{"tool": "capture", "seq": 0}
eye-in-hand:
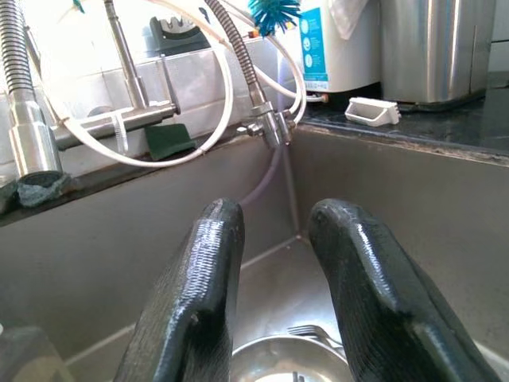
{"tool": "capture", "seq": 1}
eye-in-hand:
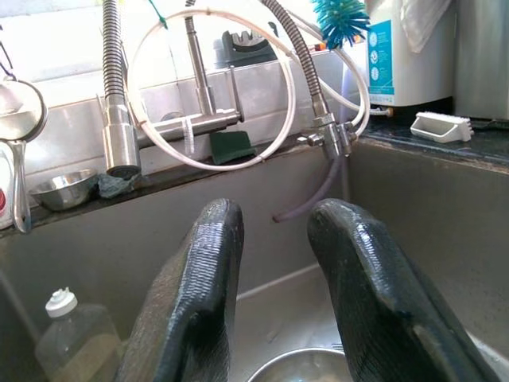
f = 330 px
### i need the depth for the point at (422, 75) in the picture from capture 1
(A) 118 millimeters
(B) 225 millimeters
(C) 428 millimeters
(C) 428 millimeters

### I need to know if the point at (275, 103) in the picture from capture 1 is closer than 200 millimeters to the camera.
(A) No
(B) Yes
(A) No

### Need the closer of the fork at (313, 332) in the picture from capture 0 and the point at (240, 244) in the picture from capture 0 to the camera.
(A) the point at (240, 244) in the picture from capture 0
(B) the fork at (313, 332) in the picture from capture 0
(A) the point at (240, 244) in the picture from capture 0

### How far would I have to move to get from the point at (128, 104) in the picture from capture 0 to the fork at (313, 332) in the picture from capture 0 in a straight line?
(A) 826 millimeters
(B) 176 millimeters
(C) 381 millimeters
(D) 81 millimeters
(C) 381 millimeters

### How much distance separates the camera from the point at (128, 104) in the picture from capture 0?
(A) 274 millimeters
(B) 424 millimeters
(B) 424 millimeters

